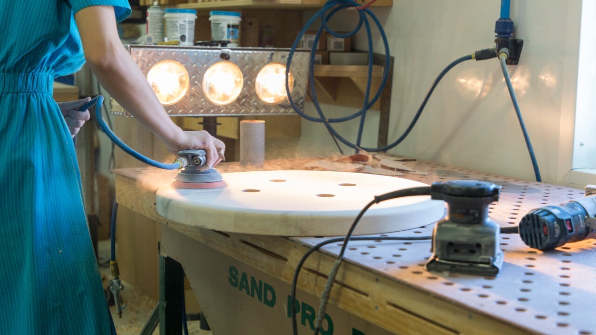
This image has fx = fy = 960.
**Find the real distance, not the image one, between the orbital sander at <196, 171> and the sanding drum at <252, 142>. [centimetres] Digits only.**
64.0

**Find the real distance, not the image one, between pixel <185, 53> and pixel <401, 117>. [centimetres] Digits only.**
98.9

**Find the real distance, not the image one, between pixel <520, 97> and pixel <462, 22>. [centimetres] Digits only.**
40.8

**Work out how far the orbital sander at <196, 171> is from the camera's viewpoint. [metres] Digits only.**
2.799

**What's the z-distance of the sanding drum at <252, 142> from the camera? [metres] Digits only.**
3.416

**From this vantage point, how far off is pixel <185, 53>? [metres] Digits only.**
3.491

